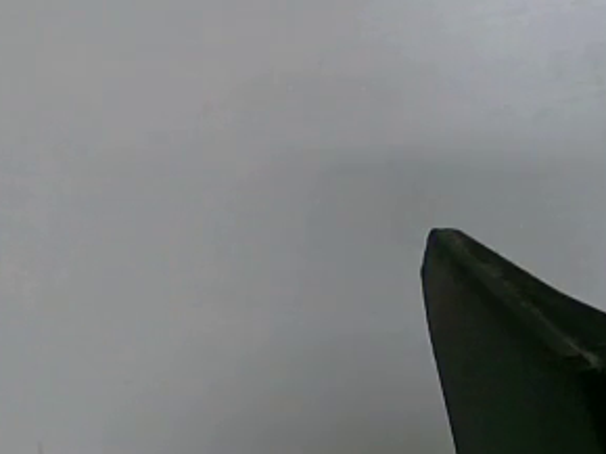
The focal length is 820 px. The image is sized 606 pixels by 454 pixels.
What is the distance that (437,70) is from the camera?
0.357 meters

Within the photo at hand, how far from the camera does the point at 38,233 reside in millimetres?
427

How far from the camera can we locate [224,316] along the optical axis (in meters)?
0.397

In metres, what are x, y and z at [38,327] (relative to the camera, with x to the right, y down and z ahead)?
(-0.141, 0.053, 0.431)

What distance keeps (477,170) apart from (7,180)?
0.806 feet

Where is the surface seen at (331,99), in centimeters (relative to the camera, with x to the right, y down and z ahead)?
(1.2, -5.8, 37.3)

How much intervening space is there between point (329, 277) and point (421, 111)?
8.5 centimetres

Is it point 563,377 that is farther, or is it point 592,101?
point 592,101

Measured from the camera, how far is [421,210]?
0.364m

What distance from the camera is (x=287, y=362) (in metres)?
0.389

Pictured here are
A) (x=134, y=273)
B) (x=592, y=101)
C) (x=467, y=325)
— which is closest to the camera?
(x=467, y=325)

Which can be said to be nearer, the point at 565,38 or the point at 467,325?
the point at 467,325

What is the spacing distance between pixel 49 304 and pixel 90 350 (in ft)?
0.112

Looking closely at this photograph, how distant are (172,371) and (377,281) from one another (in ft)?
0.372

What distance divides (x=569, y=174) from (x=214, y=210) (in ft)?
0.523

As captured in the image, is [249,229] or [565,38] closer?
[565,38]

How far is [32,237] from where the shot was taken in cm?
42.9

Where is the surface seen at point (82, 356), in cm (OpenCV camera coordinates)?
(-11.5, 6.7, 42.4)

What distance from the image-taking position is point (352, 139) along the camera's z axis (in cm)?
37.1

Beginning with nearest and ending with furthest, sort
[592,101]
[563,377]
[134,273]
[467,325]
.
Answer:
[563,377], [467,325], [592,101], [134,273]

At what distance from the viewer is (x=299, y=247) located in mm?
383

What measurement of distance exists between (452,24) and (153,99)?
14.8cm

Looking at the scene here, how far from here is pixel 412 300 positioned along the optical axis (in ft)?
1.210
